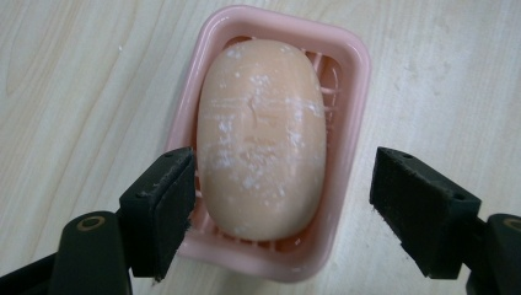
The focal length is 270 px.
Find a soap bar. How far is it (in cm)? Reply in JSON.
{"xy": [261, 119], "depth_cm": 11.0}
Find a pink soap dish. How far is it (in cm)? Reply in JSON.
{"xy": [288, 259], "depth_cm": 12.2}
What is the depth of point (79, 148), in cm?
15.7
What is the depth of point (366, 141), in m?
0.15
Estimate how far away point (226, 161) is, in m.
0.11
